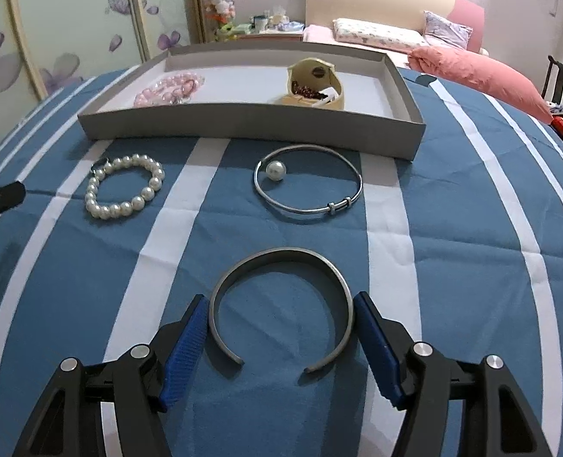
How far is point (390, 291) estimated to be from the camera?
126 millimetres

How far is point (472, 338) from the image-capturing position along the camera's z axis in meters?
0.106

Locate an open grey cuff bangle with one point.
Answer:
(283, 295)

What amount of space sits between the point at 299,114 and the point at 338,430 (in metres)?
0.187

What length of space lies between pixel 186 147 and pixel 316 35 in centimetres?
175.5

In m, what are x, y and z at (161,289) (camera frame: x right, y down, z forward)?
(-0.063, 0.032, 0.128)

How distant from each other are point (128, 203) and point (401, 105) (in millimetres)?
246

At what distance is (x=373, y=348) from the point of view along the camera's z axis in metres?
0.086

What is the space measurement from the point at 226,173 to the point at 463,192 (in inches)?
7.06

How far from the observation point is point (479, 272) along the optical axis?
0.129 metres

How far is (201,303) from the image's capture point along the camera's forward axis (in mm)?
111

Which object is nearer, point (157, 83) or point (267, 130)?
point (267, 130)

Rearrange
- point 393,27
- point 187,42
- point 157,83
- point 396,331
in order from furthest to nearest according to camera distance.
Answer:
point 187,42 → point 393,27 → point 157,83 → point 396,331

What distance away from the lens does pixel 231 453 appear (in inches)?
3.20

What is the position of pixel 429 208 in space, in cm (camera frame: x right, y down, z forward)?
(9.9, -1.4, 15.8)

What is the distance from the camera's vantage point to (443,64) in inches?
30.42

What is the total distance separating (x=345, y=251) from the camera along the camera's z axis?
141mm

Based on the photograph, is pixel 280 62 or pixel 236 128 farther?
pixel 280 62
